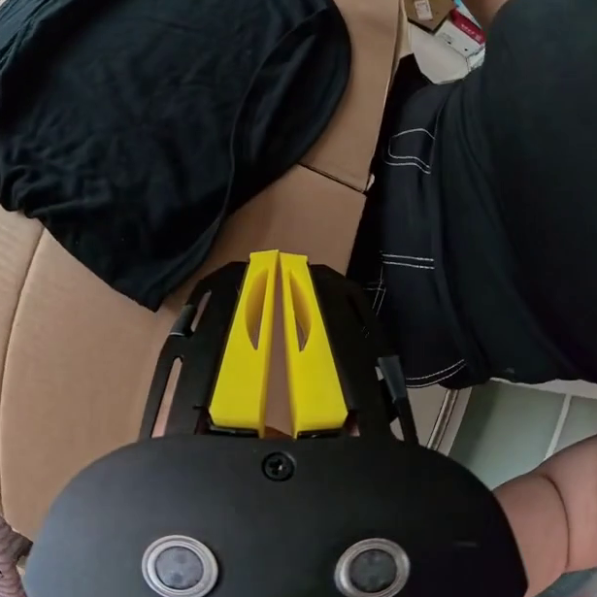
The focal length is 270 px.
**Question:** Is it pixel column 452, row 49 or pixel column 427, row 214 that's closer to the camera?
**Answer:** pixel column 427, row 214

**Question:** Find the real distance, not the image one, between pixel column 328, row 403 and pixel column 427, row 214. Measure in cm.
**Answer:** 23.1

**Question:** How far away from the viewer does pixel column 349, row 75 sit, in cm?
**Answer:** 25.1

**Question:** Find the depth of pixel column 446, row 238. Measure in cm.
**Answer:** 22.7

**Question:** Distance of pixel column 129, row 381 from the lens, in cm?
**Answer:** 19.2

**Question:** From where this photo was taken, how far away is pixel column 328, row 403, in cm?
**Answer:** 7.2

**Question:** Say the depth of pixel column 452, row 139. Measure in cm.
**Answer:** 20.2

